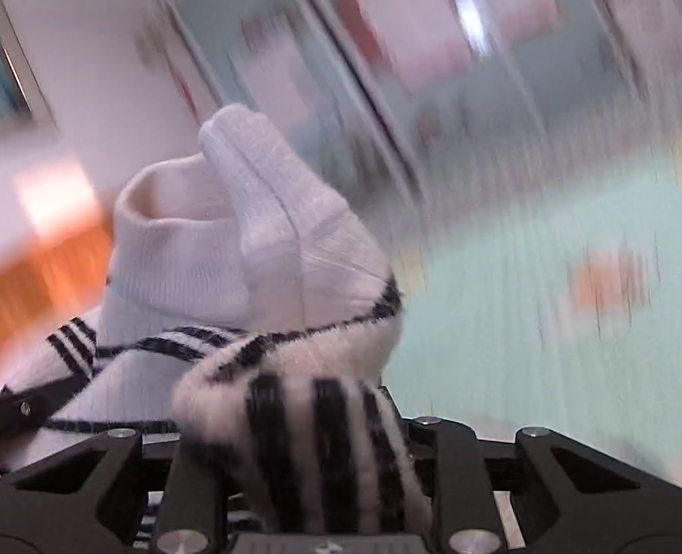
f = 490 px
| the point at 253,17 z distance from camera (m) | 2.44 |
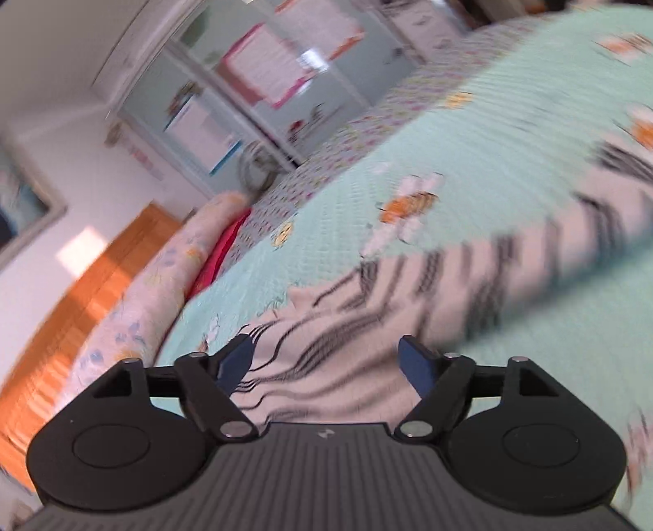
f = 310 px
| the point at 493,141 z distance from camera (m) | 0.38 |
